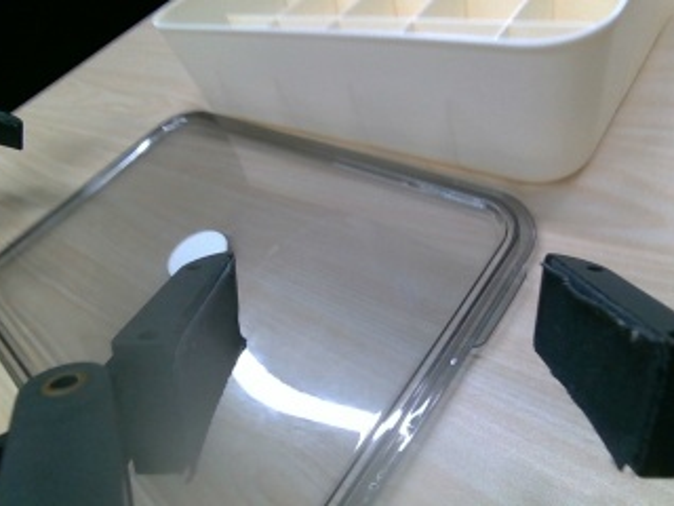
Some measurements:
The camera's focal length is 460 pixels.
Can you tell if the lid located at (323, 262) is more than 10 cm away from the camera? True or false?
True
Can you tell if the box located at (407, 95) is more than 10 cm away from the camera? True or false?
True
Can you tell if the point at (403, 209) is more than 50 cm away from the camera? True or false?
False
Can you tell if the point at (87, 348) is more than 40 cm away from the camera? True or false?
False
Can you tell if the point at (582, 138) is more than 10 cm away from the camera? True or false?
True
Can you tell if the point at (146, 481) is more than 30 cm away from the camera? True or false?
False
